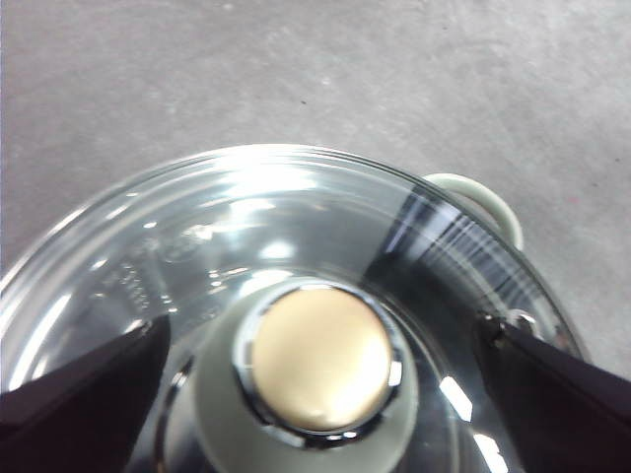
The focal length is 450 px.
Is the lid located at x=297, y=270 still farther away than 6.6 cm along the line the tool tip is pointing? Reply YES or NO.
YES.
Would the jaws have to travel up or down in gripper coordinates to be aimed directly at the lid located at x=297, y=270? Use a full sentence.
To aim directly at the lid located at x=297, y=270, the end effector must shift, in its own frame, down.
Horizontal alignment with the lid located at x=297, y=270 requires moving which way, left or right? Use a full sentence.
Relative to my fingers, the lid located at x=297, y=270 is on my left.
